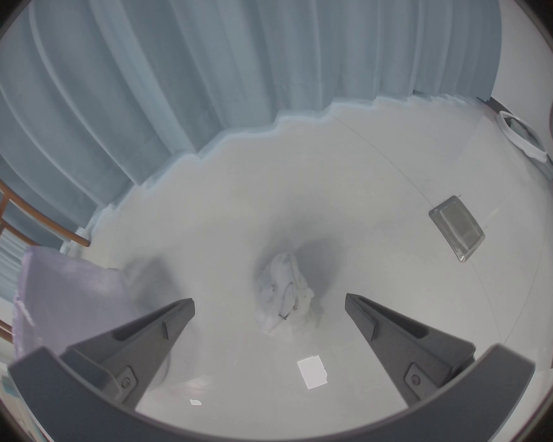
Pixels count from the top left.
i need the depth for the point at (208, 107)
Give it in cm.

39.5

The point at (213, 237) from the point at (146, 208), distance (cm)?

27.9

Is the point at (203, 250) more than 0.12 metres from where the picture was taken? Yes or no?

yes

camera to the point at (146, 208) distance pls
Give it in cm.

39.5

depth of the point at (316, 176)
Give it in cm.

33.2

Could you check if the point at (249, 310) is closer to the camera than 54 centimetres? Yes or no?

yes

